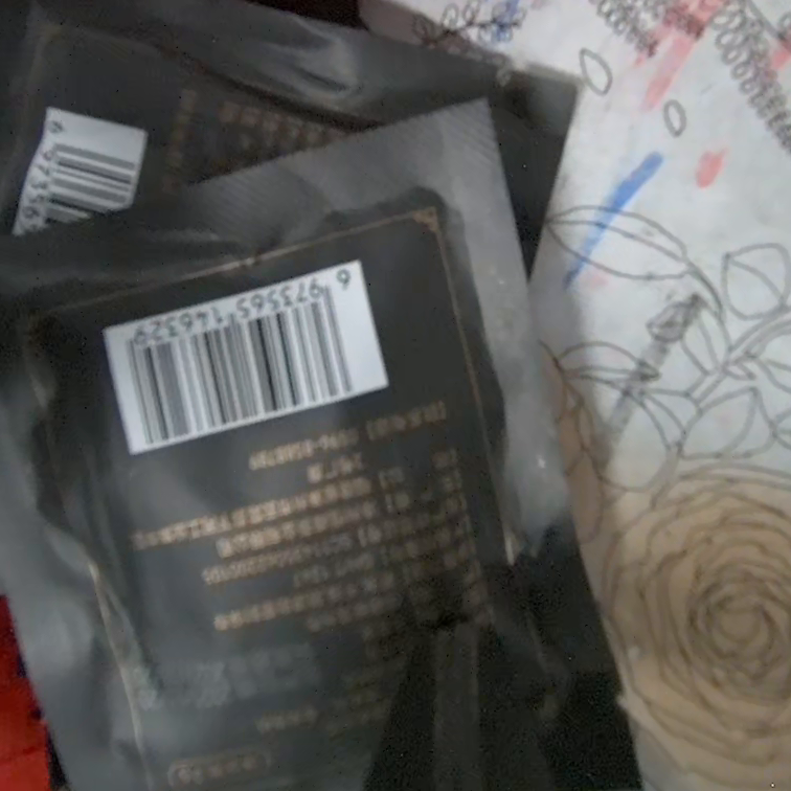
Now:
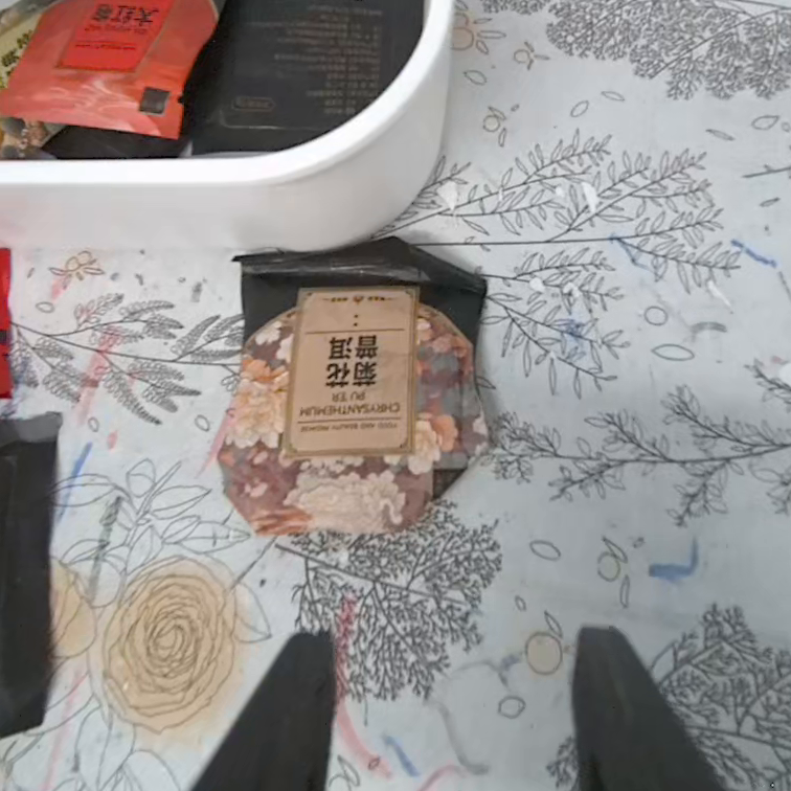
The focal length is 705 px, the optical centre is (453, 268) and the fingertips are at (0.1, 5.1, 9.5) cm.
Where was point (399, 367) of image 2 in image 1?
out of view
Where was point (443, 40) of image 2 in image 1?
out of view
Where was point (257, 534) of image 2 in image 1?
out of view
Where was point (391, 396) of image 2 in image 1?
out of view
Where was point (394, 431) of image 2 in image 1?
out of view
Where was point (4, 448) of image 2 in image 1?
[473, 95]
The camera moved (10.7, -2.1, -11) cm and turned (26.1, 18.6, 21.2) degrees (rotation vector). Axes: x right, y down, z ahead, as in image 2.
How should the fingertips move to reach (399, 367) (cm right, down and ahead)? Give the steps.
Match in image 1: out of view, so can't triangulate
Depth by eye ≈ 20.3 cm
Right of the camera ≈ -1.6 cm
Down from the camera ≈ 2.7 cm
From the fingertips = (right, down, depth) - fingertips = (-1.6, 2.7, 20.3) - (0.1, 5.1, 9.5) = (-1.7, -2.4, 10.8) cm
Between the fingers? no
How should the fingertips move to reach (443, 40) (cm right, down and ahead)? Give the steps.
Match in image 1: out of view, so can't triangulate
Depth by eye ≈ 17.4 cm
Right of the camera ≈ -0.3 cm
Down from the camera ≈ -5.3 cm
From the fingertips = (right, down, depth) - fingertips = (-0.3, -5.3, 17.4) - (0.1, 5.1, 9.5) = (-0.4, -10.4, 7.9) cm
Between the fingers? no
